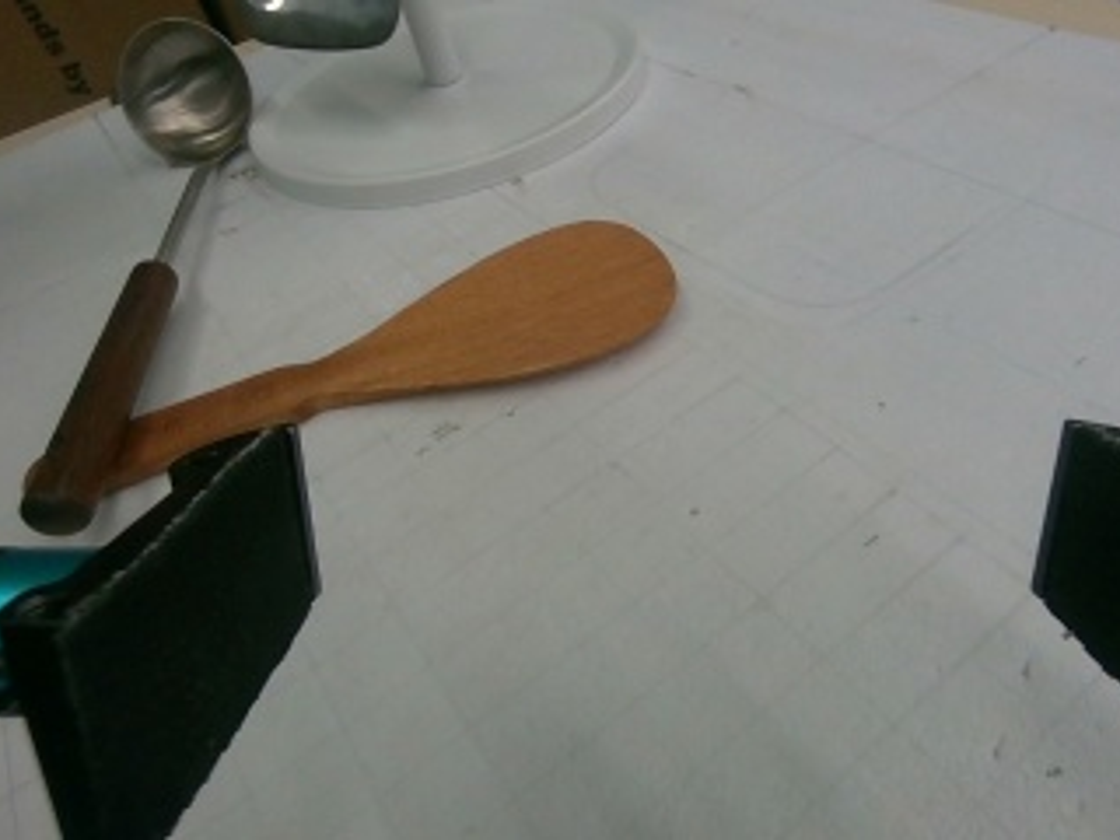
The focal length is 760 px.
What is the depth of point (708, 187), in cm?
30.7
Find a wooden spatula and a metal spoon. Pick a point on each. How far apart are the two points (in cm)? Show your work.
Wooden spatula: pixel (561, 299), depth ≈ 26.2 cm
Metal spoon: pixel (180, 75), depth ≈ 39.1 cm
Difference in the image plane ≈ 24.5 cm
Depth difference = 39.1 − 26.2 = 12.9 cm
Straight-line distance = √(difference in the image plane² + depth difference²) = √(24.5² + 12.9²) = 27.7 cm
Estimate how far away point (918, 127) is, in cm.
31.2
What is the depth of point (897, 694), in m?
0.161
